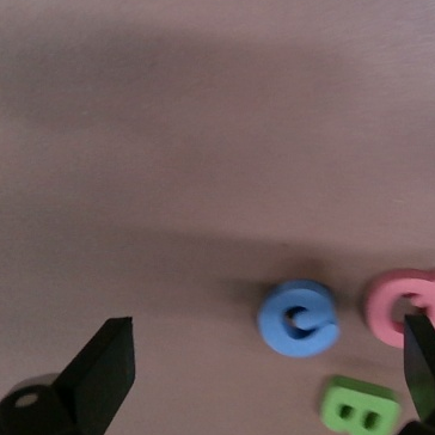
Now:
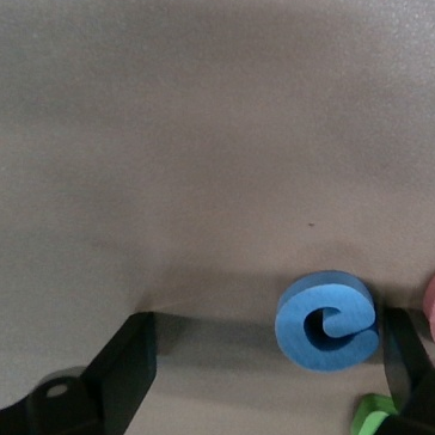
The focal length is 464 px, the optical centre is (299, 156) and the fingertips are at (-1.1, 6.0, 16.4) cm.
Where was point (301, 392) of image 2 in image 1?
[275, 369]
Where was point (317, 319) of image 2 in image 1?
[289, 315]
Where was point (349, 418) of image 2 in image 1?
[318, 394]
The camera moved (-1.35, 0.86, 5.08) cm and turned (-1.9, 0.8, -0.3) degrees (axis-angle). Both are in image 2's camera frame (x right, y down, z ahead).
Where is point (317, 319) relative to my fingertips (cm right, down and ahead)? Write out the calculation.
Match in image 1: (289, 315)
Lens distortion: small
With the camera's turn undone = (289, 315) rotated by (1.9, -0.8, 0.3) degrees = (282, 298)
Shift in x = 282 - 317 = -35 px
Pixels from centre = 282 - 299 = -17 px
Depth = (focal length · move right - pixels from centre · move ahead) / shift = (464 · (-1.35) - (-17) · 5.08) / (-35) = (-626.4 - (-86.36)) / (-35) = -540.04 / (-35) = 15.4 cm
Right of the camera = (x - centre x) · depth / focal length = (317 - 299) · 15.4 / 464 = 0.6 cm
Down from the camera = (y - centre y) · depth / focal length = (319 - 156) · 15.4 / 464 = 5.4 cm
Offset = (right, down, depth) - fingertips = (0.6, 5.4, 15.4) - (-1.1, 6.0, 16.4) = (1.7, -0.6, -1.0) cm
Is that point where the fingertips would close? yes
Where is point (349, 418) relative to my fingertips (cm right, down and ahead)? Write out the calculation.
Match in image 1: (318, 394)
Lens distortion: small
With the camera's turn undone = (318, 394) rotated by (1.9, -0.8, 0.3) degrees = (310, 375)
Shift in y = 375 - 418 = -43 px
Pixels from centre = 375 - 156 = 219 px
Depth = (focal length · move down - pixels from centre · move ahead) / shift = (464 · 0.86 - 219 · 5.08) / (-43) = (399.04 - 1112.52) / (-43) = -713.48 / (-43) = 16.6 cm
Right of the camera = (x - centre x) · depth / focal length = (349 - 299) · 16.6 / 464 = 1.8 cm
Down from the camera = (y - centre y) · depth / focal length = (418 - 156) · 16.6 / 464 = 9.4 cm
Offset = (right, down, depth) - fingertips = (1.8, 9.4, 16.6) - (-1.1, 6.0, 16.4) = (2.9, 3.4, 0.2) cm
Is that point where the fingertips would close? no
